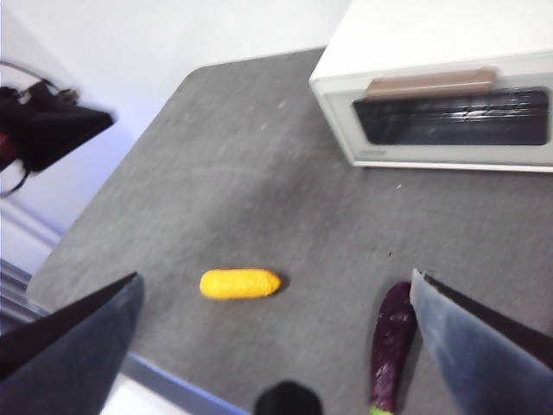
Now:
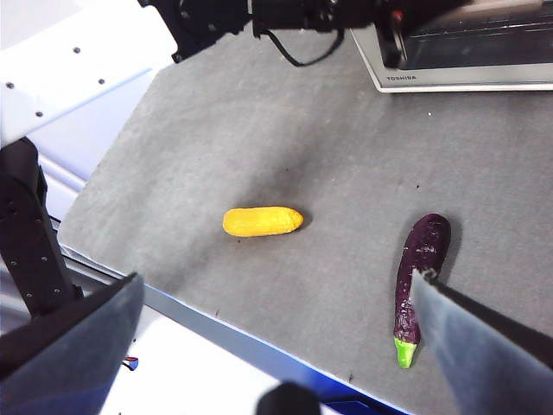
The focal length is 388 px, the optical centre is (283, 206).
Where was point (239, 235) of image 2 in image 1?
[216, 297]
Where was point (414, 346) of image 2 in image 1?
[391, 413]
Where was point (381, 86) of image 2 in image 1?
[354, 159]
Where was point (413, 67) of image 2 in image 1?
[385, 143]
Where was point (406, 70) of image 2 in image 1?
[379, 146]
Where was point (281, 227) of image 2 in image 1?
[258, 290]
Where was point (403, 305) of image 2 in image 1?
[379, 373]
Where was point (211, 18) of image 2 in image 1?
moved
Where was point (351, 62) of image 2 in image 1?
[327, 135]
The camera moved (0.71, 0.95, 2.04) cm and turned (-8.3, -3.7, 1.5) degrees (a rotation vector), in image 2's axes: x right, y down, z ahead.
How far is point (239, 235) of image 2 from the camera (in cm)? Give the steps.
In image 1: (216, 297)
Lens distortion: small
Corrected for the turn = (216, 297) rotated by (8.3, 3.7, -1.5) degrees = (244, 240)
Parallax in x = 244 − 239 = 5 px, too small to triangulate
Depth by eye ≈ 58.7 cm
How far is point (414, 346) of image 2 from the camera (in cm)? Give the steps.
In image 1: (391, 413)
Lens distortion: small
Corrected for the turn = (391, 413) rotated by (8.3, 3.7, -1.5) degrees = (415, 346)
Parallax in x = 415 − 414 = 1 px, too small to triangulate
Depth by eye ≈ 40.5 cm
